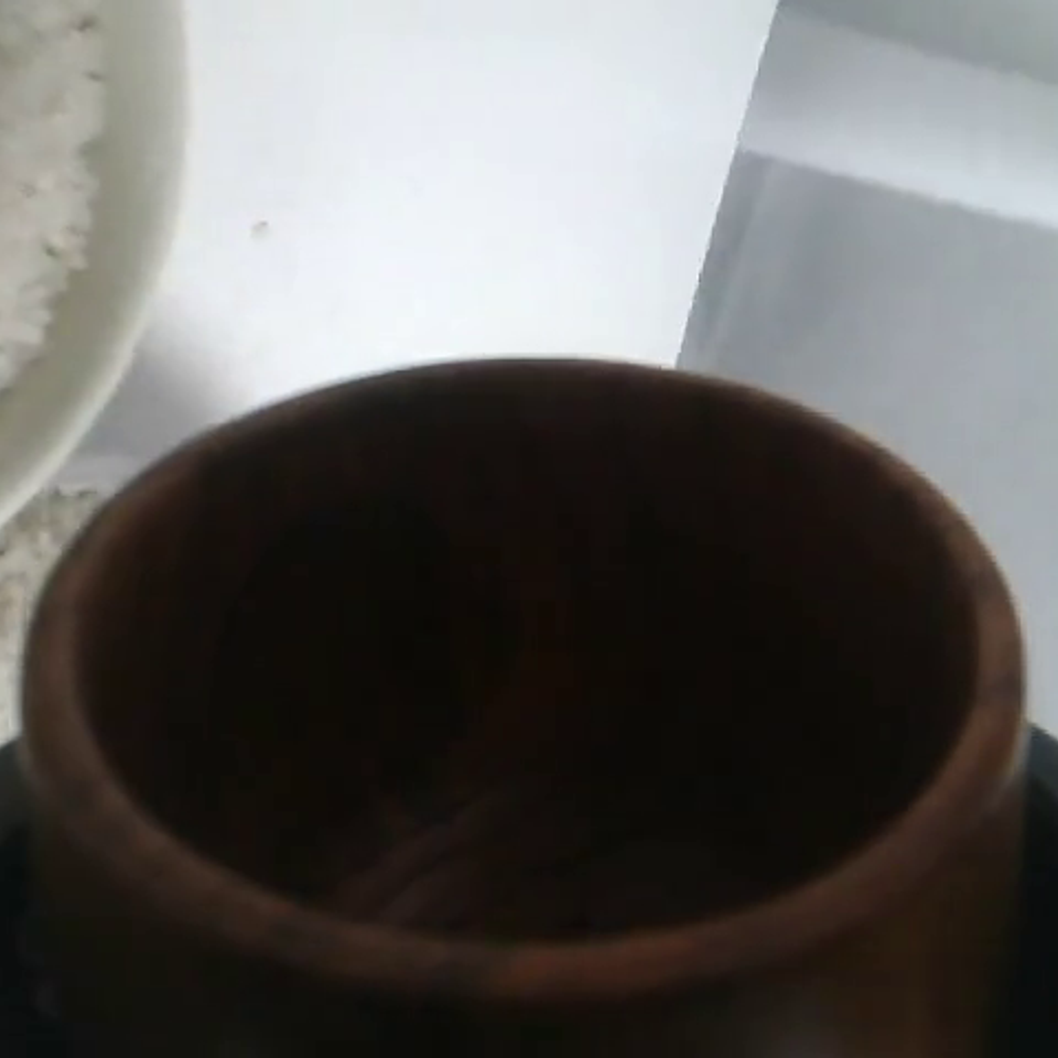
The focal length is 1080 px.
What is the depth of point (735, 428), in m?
0.108
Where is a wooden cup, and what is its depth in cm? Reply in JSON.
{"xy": [516, 706], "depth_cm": 12.2}
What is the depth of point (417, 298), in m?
0.324
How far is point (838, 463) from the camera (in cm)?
10.2
